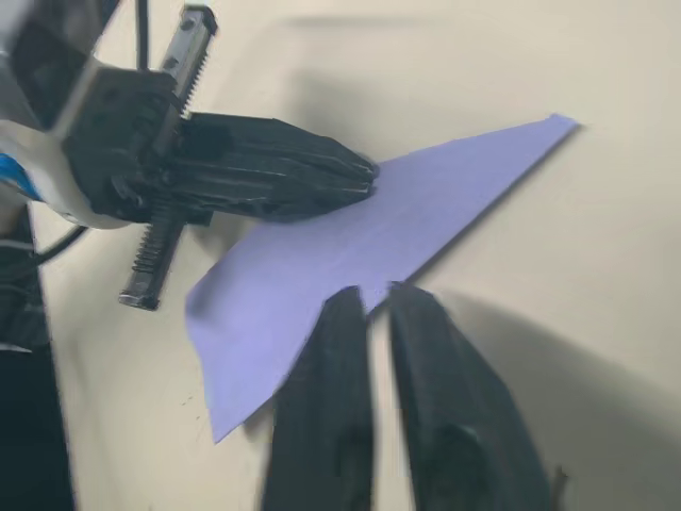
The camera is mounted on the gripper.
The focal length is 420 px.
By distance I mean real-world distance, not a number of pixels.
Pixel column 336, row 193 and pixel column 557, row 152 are 6.7 centimetres apart.
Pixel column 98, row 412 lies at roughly 20.8 centimetres from the camera.
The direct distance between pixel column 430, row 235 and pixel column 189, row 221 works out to 9.7 centimetres.
